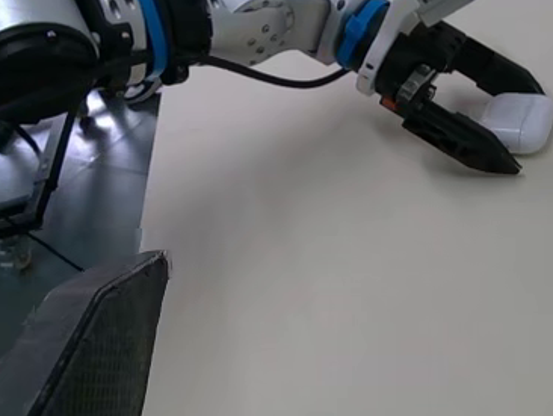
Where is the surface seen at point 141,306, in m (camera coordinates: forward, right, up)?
(0.090, -0.020, -0.015)

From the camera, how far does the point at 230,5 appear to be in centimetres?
34.8

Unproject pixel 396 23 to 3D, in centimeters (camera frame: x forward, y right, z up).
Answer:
(34.4, 7.1, 10.9)

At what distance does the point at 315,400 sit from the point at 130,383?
0.660 feet

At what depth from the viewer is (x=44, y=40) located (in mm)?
292

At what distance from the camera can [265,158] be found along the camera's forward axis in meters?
0.424

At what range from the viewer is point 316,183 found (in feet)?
1.272

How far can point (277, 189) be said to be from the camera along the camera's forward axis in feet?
1.293

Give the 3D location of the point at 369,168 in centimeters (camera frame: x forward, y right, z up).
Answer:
(38.3, 6.1, 2.6)

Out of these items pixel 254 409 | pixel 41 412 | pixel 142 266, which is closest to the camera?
pixel 41 412

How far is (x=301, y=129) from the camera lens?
0.439 m

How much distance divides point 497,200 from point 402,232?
0.190 ft

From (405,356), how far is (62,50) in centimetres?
22.2

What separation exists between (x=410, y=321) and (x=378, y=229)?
0.230 feet

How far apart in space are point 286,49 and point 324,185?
0.093 m

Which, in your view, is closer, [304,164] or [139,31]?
[139,31]

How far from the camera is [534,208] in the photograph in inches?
12.52

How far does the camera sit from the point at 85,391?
0.070 meters

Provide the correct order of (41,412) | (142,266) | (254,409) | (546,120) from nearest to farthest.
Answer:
(41,412) < (142,266) < (254,409) < (546,120)

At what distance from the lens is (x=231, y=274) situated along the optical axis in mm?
348

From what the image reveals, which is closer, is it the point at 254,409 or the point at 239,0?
the point at 254,409

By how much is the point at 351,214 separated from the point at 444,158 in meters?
0.073

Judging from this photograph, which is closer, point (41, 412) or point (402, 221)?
point (41, 412)
